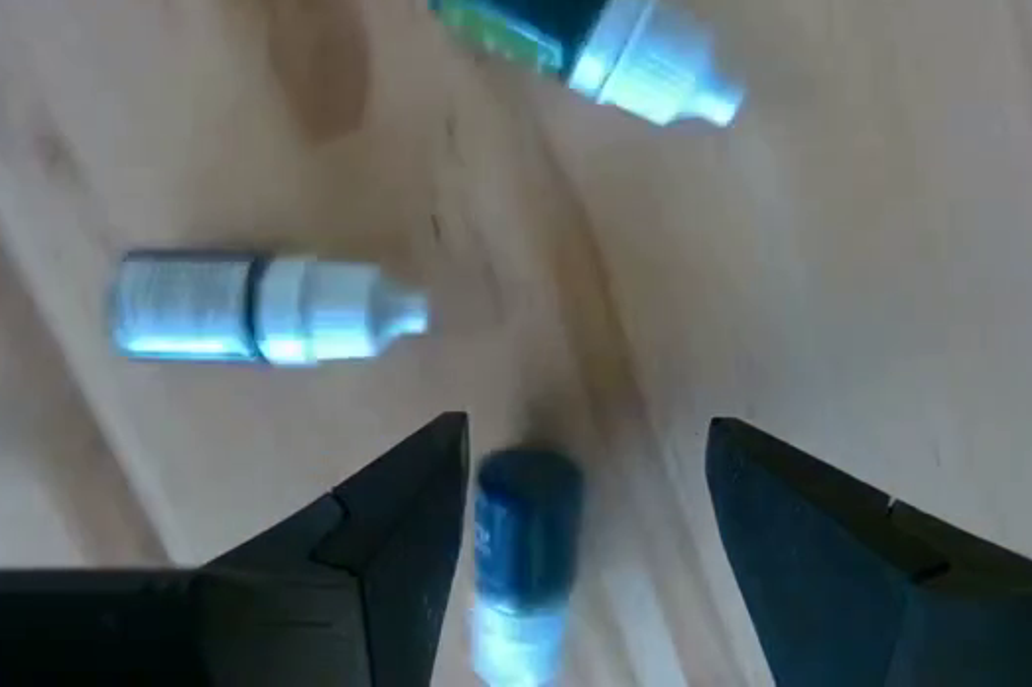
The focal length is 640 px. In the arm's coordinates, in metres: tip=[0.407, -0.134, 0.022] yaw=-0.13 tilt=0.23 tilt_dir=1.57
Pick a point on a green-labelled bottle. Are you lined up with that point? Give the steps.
Green-labelled bottle: pixel (585, 34)
Going straight down, the gripper lands at: (597, 431)
Offset right in the image ~ -0.004 m
Offset up in the image ~ 0.066 m
Image right, in the arm's axes = (cos(yaw), sin(yaw)) = (cos(-0.13), sin(-0.13)) = (0.992, -0.130)
Image up, in the arm's axes = (-sin(yaw), cos(yaw)) = (0.130, 0.992)
Move = offset right * image right + offset up * image up = -0.004 * (0.992, -0.130) + 0.066 * (0.130, 0.992) = (0.005, 0.066) m
New position = tip + move = (0.407, -0.134) + (0.005, 0.066) = (0.412, -0.068) m
Length of the move = sqrt(0.005**2 + 0.066**2) = 0.066 m
Lined up (within 0.02 m)? 0.066 >= 0.02, so no
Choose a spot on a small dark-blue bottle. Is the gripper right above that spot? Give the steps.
Small dark-blue bottle: pixel (526, 530)
Going straight down, the gripper lands at: (597, 431)
Offset right in the image ~ -0.012 m
Offset up in the image ~ -0.014 m
Image right, in the arm's axes = (cos(yaw), sin(yaw)) = (cos(-0.13), sin(-0.13)) = (0.992, -0.130)
Image up, in the arm's axes = (-sin(yaw), cos(yaw)) = (0.130, 0.992)
Move = offset right * image right + offset up * image up = -0.012 * (0.992, -0.130) + (-0.014) * (0.130, 0.992) = (-0.014, -0.012) m
New position = tip + move = (0.407, -0.134) + (-0.014, -0.012) = (0.393, -0.146) m
Length of the move = sqrt((-0.014)**2 + (-0.012)**2) = 0.018 m
Lined up (within 0.02 m)? 0.018 < 0.02, so yes
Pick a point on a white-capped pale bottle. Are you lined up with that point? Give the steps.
White-capped pale bottle: pixel (262, 308)
Going straight down, the gripper lands at: (597, 431)
Offset right in the image ~ -0.053 m
Offset up in the image ~ 0.025 m
Image right, in the arm's axes = (cos(yaw), sin(yaw)) = (cos(-0.13), sin(-0.13)) = (0.992, -0.130)
Image up, in the arm's axes = (-sin(yaw), cos(yaw)) = (0.130, 0.992)
Move = offset right * image right + offset up * image up = -0.053 * (0.992, -0.130) + 0.025 * (0.130, 0.992) = (-0.049, 0.032) m
New position = tip + move = (0.407, -0.134) + (-0.049, 0.032) = (0.358, -0.102) m
Length of the move = sqrt((-0.049)**2 + 0.032**2) = 0.059 m
Lined up (within 0.02 m)? 0.059 >= 0.02, so no
